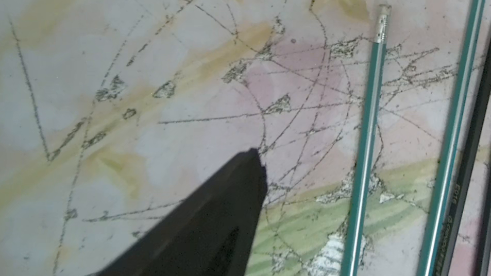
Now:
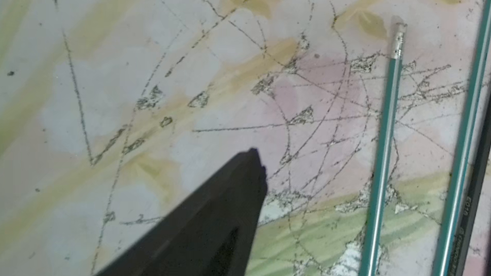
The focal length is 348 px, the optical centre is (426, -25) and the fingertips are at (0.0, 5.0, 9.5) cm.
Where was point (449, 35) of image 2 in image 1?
[437, 16]
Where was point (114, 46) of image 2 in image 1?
[67, 34]
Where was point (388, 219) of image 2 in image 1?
[372, 209]
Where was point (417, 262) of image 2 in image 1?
[403, 251]
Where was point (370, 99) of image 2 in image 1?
[352, 85]
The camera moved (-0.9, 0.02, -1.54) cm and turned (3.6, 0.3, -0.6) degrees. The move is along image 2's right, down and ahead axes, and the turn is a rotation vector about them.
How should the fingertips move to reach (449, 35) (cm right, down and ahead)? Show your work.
Match in image 1: (437, 16)
Lens distortion: small
Without the rotation = (437, 16) rotated by (-3.6, -0.3, 0.6) degrees = (435, 38)
Disparity in x = 435 - 449 = -14 px
Pixels from centre = 435 - 426 = 9 px
Depth = (focal length × move right - pixels from centre × move ahead) / disparity = (348 × (-0.9) - 9 × (-1.54)) / (-14) = (-313.2 - (-13.86)) / (-14) = -299.34 / (-14) = 21.4 cm
Right of the camera ≈ 1.4 cm
Down from the camera ≈ 3.5 cm
Offset = (right, down, depth) - fingertips = (1.4, 3.5, 21.4) - (0.0, 5.0, 9.5) = (1.4, -1.5, 11.9) cm
Between the fingers? no
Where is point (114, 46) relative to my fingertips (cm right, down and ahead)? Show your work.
Match in image 1: (67, 34)
Lens distortion: small
Without the rotation = (67, 34) rotated by (-3.6, -0.3, 0.6) degrees = (58, 53)
Disparity in x = 58 - 114 = -56 px
Pixels from centre = 58 - 426 = -368 px
Depth = (focal length × move right - pixels from centre × move ahead) / disparity = (348 × (-0.9) - (-368) × (-1.54)) / (-56) = (-313.2 - 566.72) / (-56) = -879.92 / (-56) = 15.7 cm
Right of the camera ≈ -14.1 cm
Down from the camera ≈ 3.0 cm
Offset = (right, down, depth) - fingertips = (-14.1, 3.0, 15.7) - (0.0, 5.0, 9.5) = (-14.1, -2.0, 6.2) cm
Between the fingers? no
